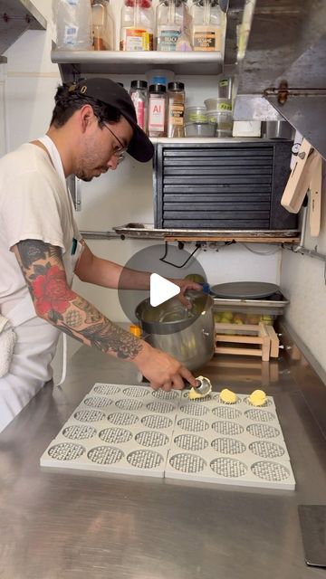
> How long is the eyeglasses please, in m?
Looks like 0.13 metres.
> Between the silicone honeycomb mold tray at <173, 438> and the black baseball cap, who has larger size in reality?
It's the silicone honeycomb mold tray.
> Which one is closer up, the spice jar at <176, 109> or the eyeglasses?
The eyeglasses is closer.
> Could you tell me whether the metal pot would fit into a gap 0.12 metres wide? Write 1 for yes and 0 for no.
0
> What is the real-world size of the spice jar at <176, 109> at its longest, in m?
Best guess, 0.18 metres.
